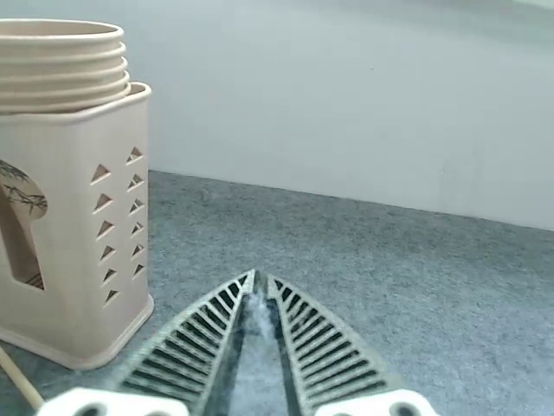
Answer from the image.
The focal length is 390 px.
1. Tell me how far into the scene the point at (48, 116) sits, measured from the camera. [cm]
About 15.7 centimetres.
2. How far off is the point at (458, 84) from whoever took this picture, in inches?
Around 16.6 inches.
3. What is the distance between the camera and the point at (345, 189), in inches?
The camera is 19.0 inches from the point at (345, 189).
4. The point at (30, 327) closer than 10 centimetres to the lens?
no
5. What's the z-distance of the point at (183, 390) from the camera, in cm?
It's 8.4 centimetres away.
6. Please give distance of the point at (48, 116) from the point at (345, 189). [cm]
My estimate is 36.8 centimetres.
